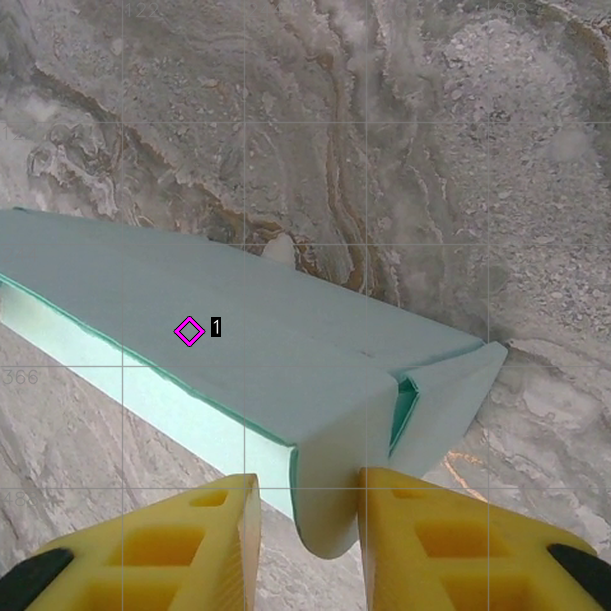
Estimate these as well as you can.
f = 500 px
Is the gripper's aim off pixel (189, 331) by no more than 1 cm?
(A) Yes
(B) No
(B)
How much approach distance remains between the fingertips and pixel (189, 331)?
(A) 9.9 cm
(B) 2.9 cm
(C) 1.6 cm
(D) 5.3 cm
(B)
